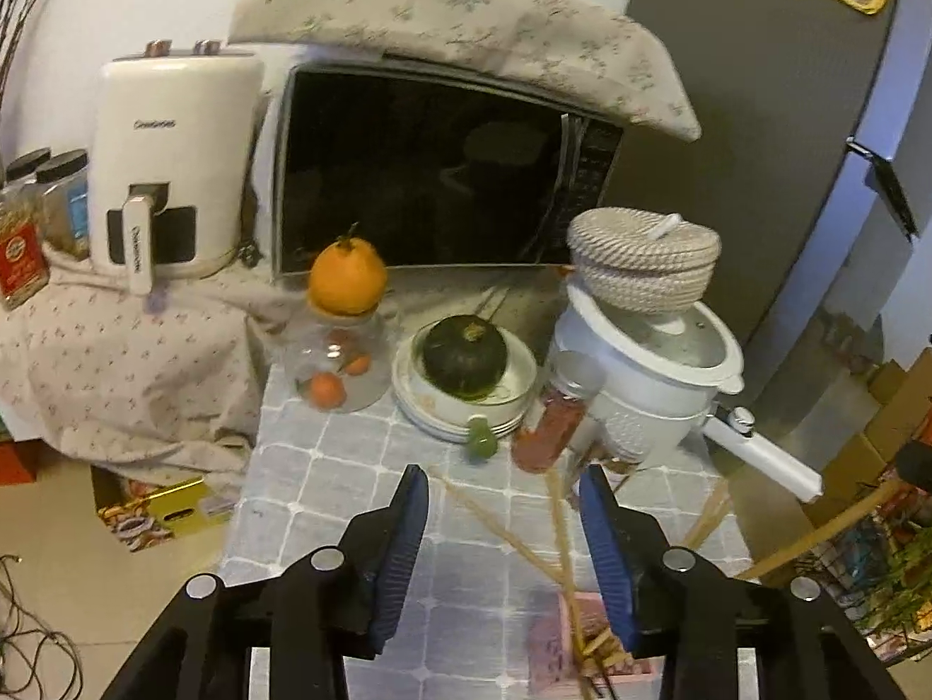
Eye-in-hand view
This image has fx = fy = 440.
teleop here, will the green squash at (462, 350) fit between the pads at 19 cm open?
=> yes
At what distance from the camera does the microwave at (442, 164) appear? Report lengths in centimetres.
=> 46.6 cm
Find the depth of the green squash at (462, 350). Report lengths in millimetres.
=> 485 mm
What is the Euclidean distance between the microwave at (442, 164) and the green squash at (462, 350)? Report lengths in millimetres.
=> 220 mm
